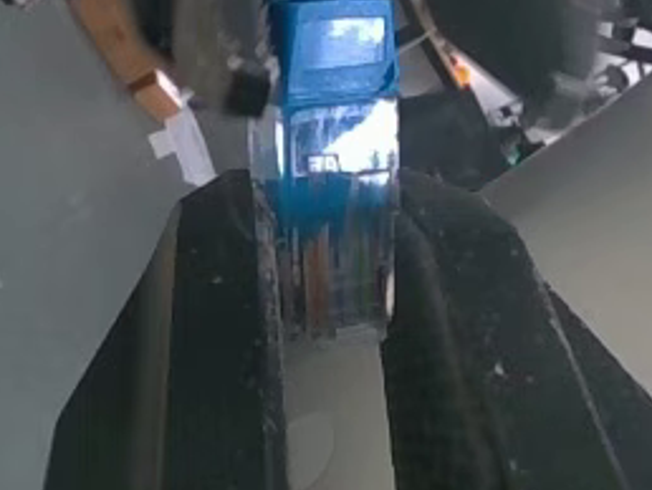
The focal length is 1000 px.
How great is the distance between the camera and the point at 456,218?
8.6 cm

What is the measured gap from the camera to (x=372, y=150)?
8.4 centimetres

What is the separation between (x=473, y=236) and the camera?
0.08 meters

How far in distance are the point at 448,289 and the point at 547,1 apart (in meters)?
0.04

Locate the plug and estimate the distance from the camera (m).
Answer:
(329, 69), 0.082 m

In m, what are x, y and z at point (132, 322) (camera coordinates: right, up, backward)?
(-0.014, -0.006, -0.073)

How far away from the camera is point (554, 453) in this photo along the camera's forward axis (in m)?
0.07

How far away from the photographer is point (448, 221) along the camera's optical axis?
85 millimetres

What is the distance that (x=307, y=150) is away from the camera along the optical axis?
0.275ft

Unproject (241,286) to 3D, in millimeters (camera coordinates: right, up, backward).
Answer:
(-6, -3, -75)

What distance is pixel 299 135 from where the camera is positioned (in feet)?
0.27

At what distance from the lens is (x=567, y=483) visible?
0.211 ft

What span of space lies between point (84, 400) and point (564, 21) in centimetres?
5.5
